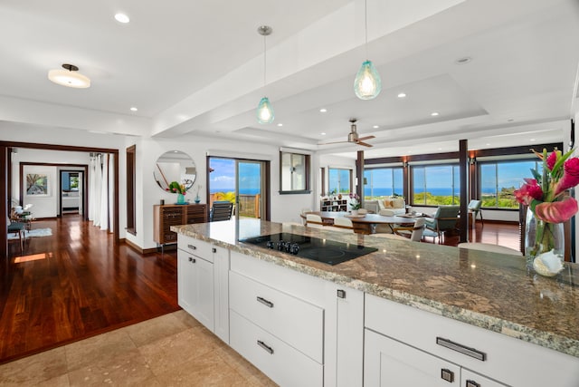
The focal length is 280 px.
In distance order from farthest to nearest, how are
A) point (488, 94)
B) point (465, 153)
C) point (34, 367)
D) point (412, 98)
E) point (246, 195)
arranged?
point (246, 195) > point (465, 153) > point (412, 98) > point (488, 94) > point (34, 367)

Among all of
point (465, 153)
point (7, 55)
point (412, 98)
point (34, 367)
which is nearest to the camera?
point (34, 367)

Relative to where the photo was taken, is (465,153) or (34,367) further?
(465,153)

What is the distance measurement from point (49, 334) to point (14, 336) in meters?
0.27

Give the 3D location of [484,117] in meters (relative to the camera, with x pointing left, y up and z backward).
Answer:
(-3.18, 1.24, -4.59)

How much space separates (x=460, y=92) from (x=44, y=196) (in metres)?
13.5

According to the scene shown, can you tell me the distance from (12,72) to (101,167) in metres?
5.84

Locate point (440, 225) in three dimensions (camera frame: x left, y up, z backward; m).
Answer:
(-3.47, -0.73, -6.49)

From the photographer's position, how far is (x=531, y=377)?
33.8 inches

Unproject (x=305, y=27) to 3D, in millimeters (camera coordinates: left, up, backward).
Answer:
(-129, 1348, -2293)

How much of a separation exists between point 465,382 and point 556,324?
0.34 metres

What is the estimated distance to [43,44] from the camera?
258cm

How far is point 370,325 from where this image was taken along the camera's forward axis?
1.22m

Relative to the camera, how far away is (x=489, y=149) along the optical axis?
9.20 m

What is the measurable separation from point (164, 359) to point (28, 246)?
239 inches

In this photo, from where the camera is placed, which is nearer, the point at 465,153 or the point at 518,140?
the point at 465,153

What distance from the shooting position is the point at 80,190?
11.8 meters

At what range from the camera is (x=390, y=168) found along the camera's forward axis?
492 inches

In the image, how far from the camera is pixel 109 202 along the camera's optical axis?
25.5ft

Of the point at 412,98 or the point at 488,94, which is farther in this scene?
the point at 412,98

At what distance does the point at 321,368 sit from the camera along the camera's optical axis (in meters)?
1.43

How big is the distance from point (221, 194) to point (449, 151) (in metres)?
8.25

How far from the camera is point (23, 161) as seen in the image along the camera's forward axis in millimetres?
8734
